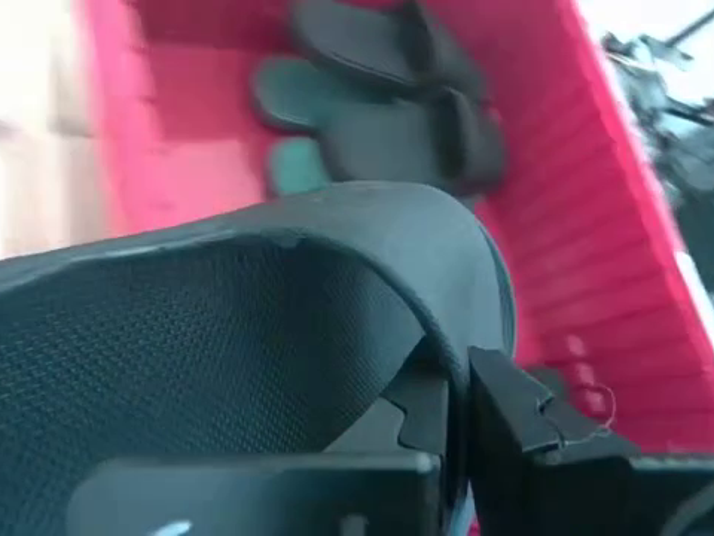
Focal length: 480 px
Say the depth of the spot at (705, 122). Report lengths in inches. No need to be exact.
103in
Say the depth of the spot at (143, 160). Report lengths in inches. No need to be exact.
10in
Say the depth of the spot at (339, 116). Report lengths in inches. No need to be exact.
16in
